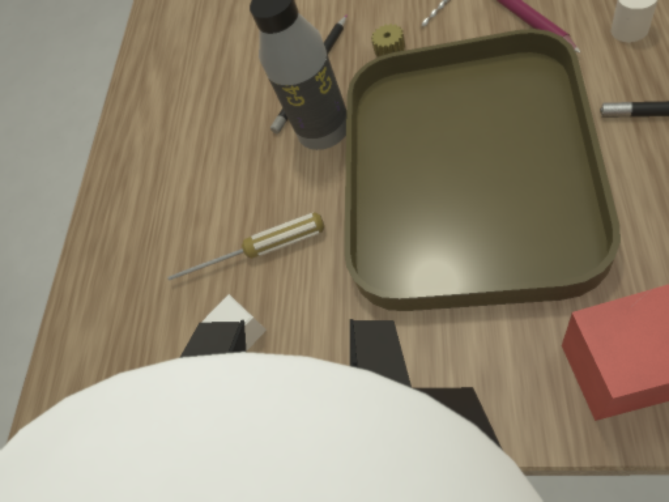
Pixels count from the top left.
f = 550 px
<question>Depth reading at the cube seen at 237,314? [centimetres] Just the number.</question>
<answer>37.4</answer>
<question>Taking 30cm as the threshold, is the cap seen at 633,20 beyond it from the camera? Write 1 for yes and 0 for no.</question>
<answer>1</answer>
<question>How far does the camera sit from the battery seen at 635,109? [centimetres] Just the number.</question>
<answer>39.0</answer>
